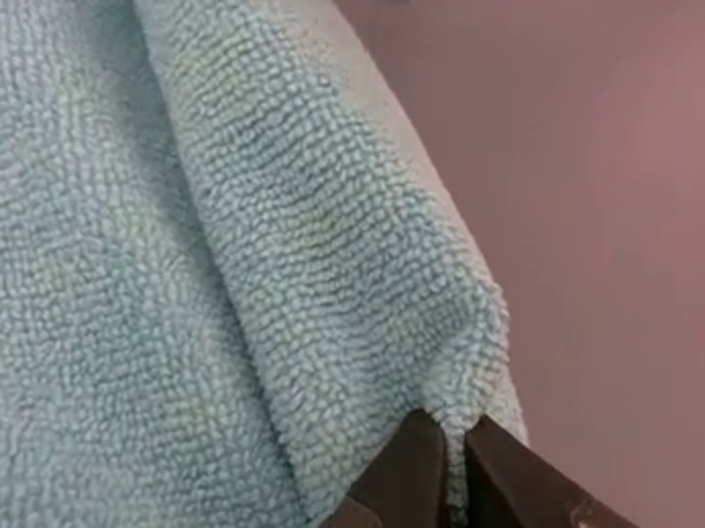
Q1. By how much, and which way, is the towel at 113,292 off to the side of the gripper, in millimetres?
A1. 60 millimetres to the left

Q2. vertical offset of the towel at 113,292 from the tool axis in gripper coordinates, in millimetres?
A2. 22 millimetres up

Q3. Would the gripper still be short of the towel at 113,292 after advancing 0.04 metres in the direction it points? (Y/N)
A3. N

